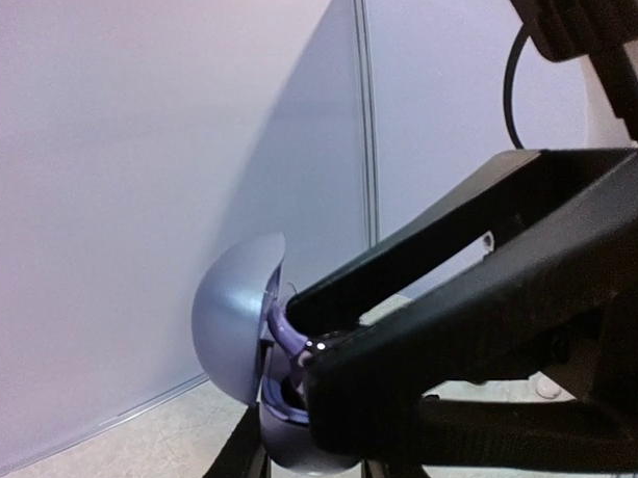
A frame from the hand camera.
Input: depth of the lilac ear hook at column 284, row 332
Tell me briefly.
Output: About 7.4 centimetres from the camera.
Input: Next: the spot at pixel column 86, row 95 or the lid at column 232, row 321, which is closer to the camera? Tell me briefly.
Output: the lid at column 232, row 321
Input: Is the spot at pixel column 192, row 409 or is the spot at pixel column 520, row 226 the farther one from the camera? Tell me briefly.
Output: The spot at pixel column 192, row 409, by depth.
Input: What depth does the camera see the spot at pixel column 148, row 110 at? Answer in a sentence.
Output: The camera is 51.7 centimetres from the spot at pixel column 148, row 110.
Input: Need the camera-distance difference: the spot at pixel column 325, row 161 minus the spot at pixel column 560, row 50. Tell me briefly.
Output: 77.9 centimetres behind.
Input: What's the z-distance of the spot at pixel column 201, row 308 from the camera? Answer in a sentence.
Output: The camera is 7.9 centimetres from the spot at pixel column 201, row 308.
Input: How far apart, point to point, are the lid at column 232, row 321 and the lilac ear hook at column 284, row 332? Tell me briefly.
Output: Somewhere around 1.2 centimetres.
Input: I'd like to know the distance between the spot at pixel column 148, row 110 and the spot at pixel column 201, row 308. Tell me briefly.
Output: Approximately 55.6 centimetres.
